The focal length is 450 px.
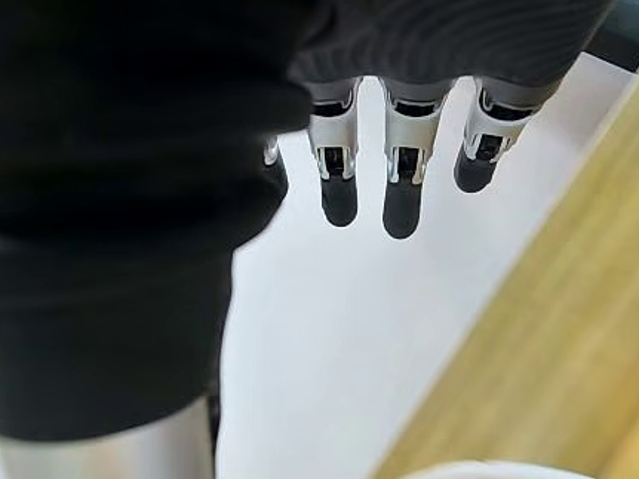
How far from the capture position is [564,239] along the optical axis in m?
0.170

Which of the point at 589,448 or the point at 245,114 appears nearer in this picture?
the point at 245,114

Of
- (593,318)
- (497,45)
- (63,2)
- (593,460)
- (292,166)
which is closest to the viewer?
(63,2)

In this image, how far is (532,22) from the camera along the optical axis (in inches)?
2.25

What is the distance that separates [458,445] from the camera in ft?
0.552

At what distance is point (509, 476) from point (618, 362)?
90 millimetres

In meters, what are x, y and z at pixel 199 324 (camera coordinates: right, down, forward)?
(-0.014, 0.010, 0.057)

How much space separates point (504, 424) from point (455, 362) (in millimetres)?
34

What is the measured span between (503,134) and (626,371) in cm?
9.3

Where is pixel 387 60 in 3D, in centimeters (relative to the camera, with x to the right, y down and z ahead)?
(1.0, -2.7, 6.6)

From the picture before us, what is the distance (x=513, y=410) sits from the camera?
0.528 ft

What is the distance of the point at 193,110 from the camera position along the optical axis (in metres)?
0.044

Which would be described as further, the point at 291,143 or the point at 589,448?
the point at 291,143

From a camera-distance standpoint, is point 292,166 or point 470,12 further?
point 292,166

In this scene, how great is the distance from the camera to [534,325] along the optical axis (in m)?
0.172

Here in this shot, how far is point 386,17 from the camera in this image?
0.055 meters

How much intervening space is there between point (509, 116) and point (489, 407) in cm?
11.3

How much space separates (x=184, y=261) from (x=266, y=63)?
2.3 centimetres

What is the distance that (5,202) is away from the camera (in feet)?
0.146

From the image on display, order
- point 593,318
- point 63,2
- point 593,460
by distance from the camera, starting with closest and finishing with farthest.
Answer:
point 63,2 < point 593,460 < point 593,318

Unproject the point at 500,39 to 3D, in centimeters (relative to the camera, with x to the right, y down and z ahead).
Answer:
(2.6, -2.8, 6.1)

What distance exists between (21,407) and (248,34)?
4.6cm

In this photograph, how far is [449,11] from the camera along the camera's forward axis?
54mm
